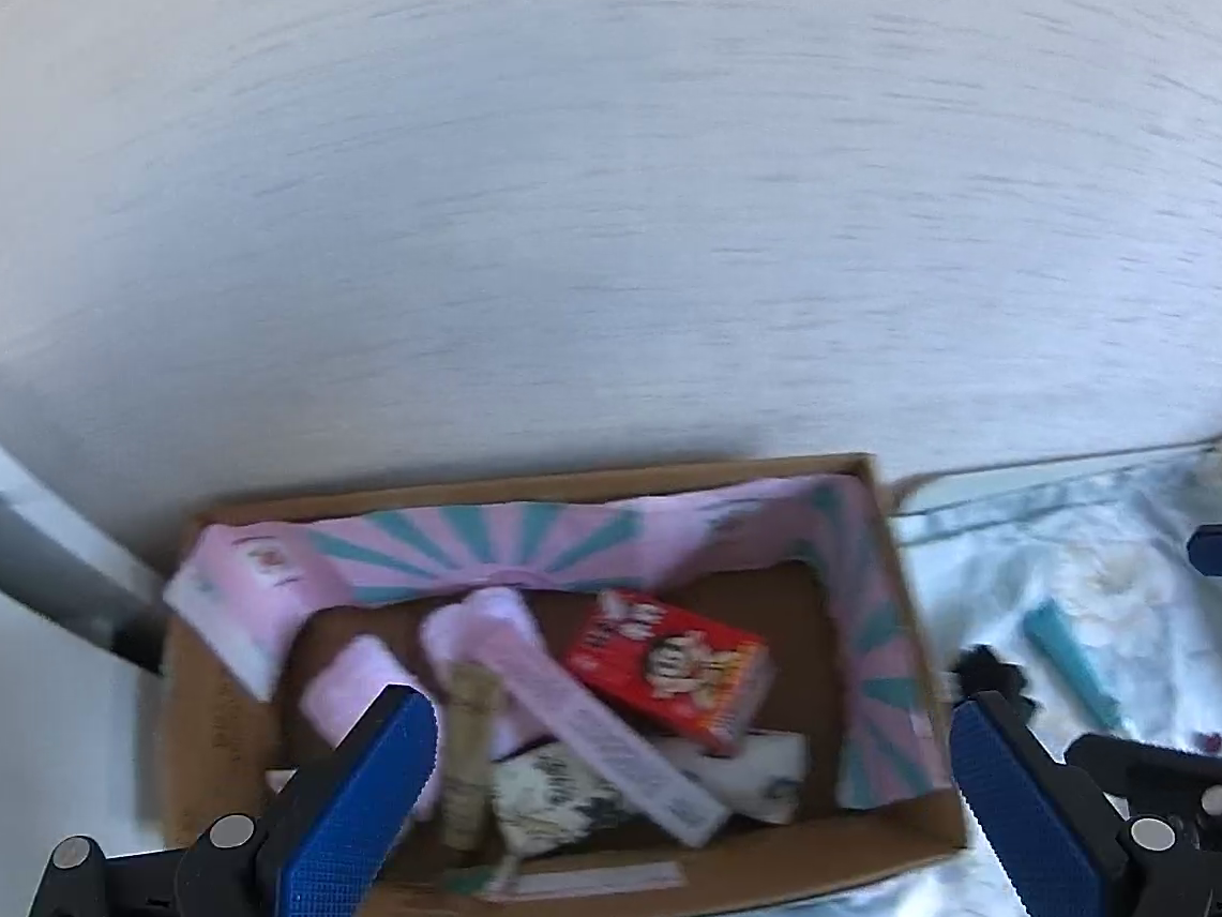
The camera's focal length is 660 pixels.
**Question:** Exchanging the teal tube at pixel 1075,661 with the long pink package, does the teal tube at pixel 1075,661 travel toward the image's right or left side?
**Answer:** left

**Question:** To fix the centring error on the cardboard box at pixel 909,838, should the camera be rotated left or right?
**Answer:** right

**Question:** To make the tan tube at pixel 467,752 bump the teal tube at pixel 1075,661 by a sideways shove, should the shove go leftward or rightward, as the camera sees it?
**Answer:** rightward

